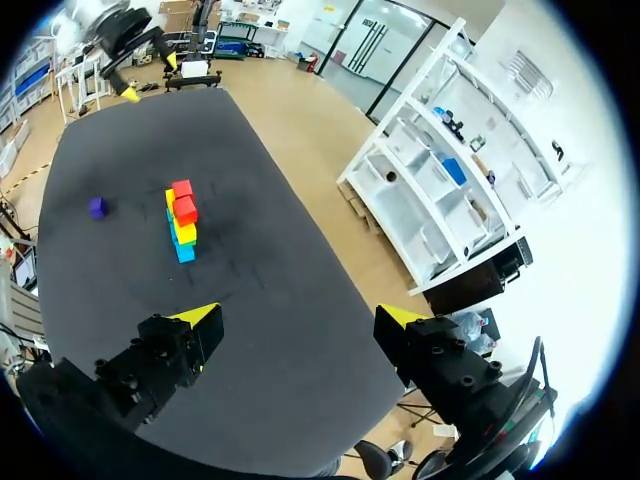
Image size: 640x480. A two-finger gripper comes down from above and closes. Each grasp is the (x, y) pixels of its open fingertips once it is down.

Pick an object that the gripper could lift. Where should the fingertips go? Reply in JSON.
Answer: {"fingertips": [[167, 214], [201, 207]]}

